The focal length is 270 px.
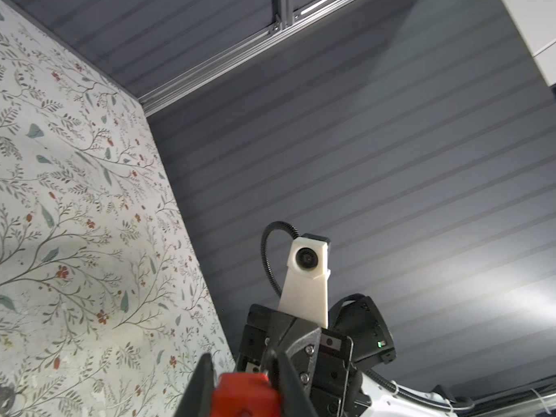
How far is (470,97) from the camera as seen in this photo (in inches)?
29.13

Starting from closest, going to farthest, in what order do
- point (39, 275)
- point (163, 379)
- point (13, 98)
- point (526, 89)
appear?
point (39, 275) < point (13, 98) < point (163, 379) < point (526, 89)

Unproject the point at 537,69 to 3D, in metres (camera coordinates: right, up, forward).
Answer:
(0.599, 0.304, 0.734)

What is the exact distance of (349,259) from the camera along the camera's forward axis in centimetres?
74.2

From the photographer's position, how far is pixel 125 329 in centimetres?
35.6

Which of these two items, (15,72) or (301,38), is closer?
(15,72)

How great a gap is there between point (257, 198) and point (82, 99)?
45.3 cm

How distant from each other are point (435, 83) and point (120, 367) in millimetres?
871

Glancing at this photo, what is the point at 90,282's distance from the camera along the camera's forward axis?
324mm

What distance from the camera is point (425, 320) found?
72.6cm

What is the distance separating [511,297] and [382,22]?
704mm

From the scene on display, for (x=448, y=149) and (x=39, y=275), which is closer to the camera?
(x=39, y=275)

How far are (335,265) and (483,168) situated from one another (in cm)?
41.2

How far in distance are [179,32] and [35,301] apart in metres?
0.60

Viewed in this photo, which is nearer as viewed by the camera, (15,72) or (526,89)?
(15,72)

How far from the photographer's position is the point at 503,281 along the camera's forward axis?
721mm

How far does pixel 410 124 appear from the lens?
0.75 metres

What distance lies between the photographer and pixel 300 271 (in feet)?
0.88

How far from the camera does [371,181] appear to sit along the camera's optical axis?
2.448 feet

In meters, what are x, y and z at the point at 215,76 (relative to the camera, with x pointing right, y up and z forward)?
(-0.185, 0.357, 0.777)

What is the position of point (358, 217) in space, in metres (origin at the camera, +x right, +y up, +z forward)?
(0.202, -0.022, 0.744)

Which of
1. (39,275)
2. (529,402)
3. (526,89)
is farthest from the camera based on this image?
(526,89)

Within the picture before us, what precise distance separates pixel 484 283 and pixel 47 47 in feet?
3.34
